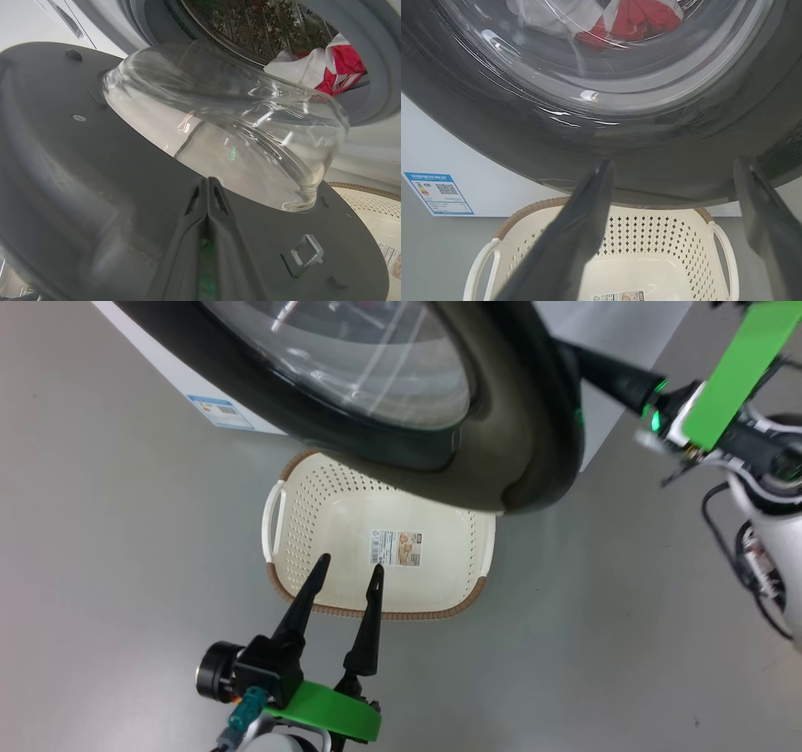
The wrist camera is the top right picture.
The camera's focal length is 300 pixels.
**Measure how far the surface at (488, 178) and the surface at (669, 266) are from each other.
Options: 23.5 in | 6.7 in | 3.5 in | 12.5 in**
12.5 in

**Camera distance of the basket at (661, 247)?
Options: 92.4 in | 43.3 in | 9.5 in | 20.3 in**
20.3 in

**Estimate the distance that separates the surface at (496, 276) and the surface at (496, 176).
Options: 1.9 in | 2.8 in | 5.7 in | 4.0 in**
5.7 in

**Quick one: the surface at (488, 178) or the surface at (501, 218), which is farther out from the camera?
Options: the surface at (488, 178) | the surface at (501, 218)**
the surface at (501, 218)

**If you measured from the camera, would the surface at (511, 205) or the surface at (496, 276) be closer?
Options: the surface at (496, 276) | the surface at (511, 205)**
the surface at (496, 276)

